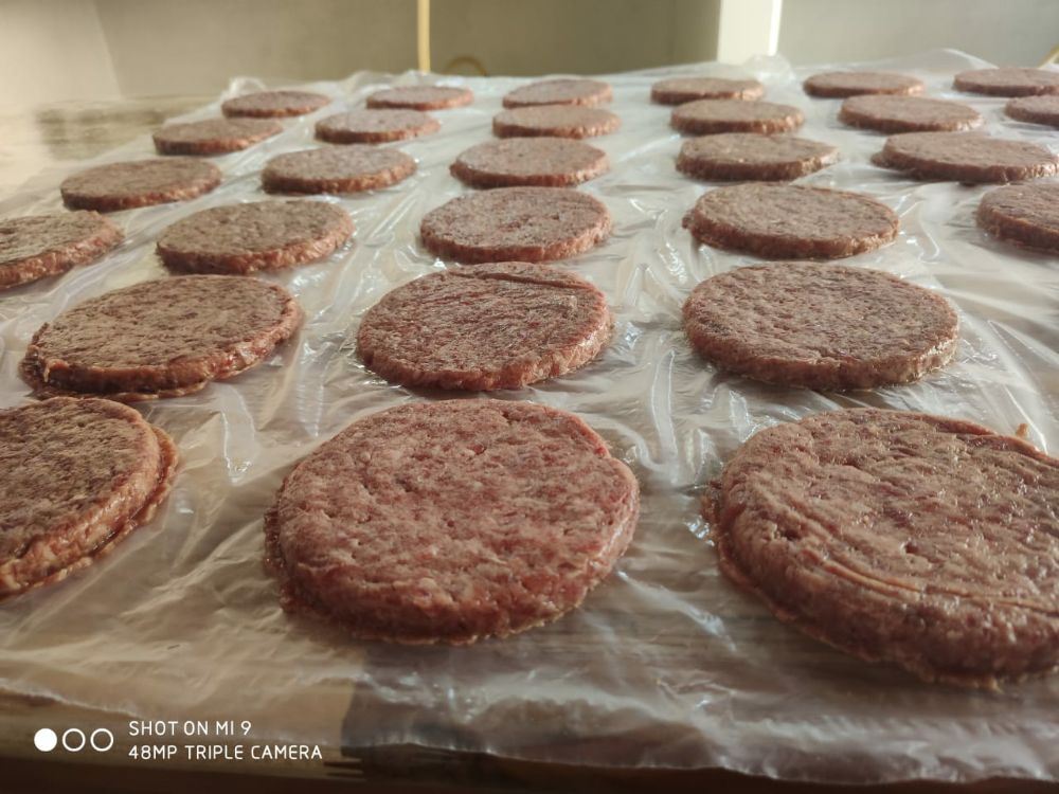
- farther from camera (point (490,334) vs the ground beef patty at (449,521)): point (490,334)
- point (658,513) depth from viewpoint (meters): 0.32
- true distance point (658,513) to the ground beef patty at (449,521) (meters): 0.06
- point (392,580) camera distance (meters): 0.28
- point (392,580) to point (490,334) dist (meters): 0.14
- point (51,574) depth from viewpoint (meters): 0.30
